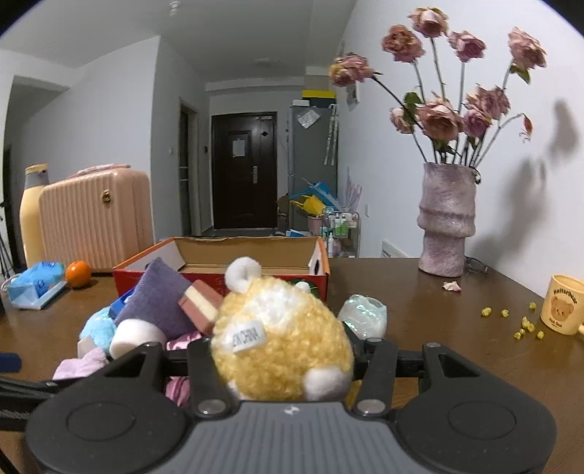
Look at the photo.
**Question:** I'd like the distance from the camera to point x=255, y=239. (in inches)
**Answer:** 22.2 inches

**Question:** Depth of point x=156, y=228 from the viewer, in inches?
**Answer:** 107.4 inches

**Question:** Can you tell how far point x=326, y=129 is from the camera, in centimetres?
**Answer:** 280.6 centimetres

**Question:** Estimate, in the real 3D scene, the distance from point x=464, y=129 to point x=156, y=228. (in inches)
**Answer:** 117.1 inches

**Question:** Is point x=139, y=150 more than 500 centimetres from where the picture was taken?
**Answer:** No

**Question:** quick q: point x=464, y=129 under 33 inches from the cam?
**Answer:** Yes

